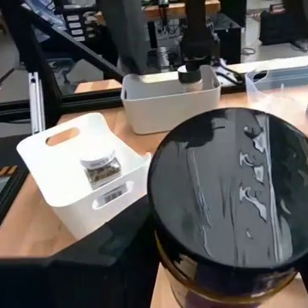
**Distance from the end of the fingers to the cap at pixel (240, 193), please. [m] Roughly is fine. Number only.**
0.05

